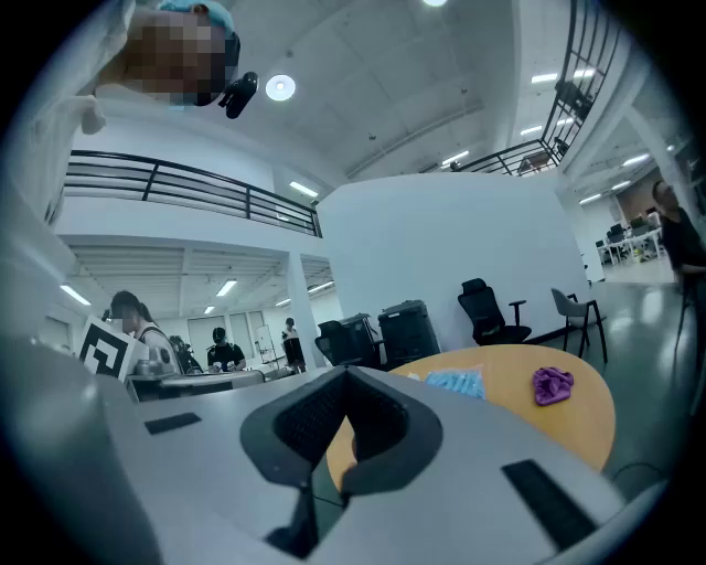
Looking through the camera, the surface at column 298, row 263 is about 268.6 centimeters away.
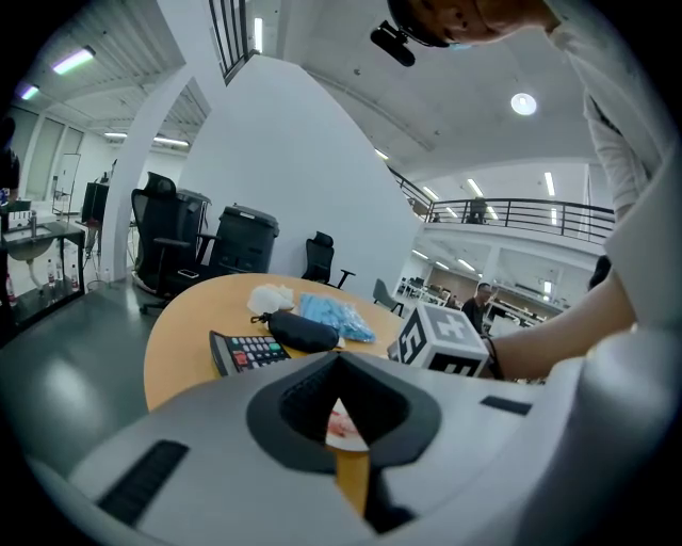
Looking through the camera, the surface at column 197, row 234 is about 118.1 centimeters away.
